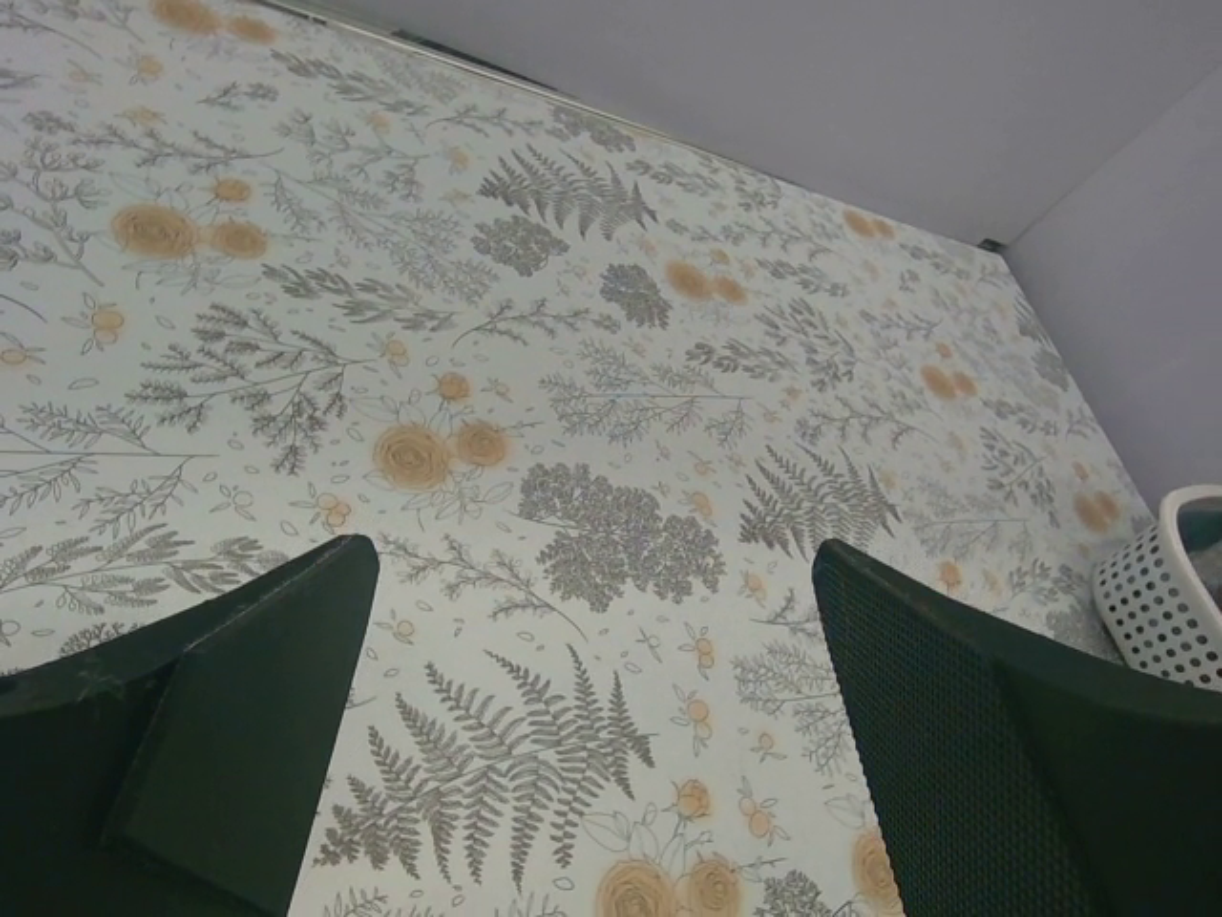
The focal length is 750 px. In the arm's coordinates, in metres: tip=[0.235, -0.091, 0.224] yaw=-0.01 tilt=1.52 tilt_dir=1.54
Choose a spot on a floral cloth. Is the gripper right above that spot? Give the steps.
Floral cloth: at (337, 285)
Going straight down, the gripper lands at: (360, 783)
Gap right in the image ≈ -0.066 m
Gap up in the image ≈ 0.260 m
Image right, in the arm's axes = (cos(yaw), sin(yaw)) = (cos(-0.01), sin(-0.01)) = (1.000, -0.010)
Image up, in the arm's axes = (-sin(yaw), cos(yaw)) = (0.010, 1.000)
Move = gap right × image right + gap up × image up = -0.066 × (1.000, -0.010) + 0.260 × (0.010, 1.000) = (-0.063, 0.261) m
Goal = tip + move = (0.235, -0.091) + (-0.063, 0.261) = (0.172, 0.170) m
Length of the move = √((-0.063)² + 0.261²) = 0.268 m
Lined up (within 0.02 m)? 0.268 ≥ 0.02, so no
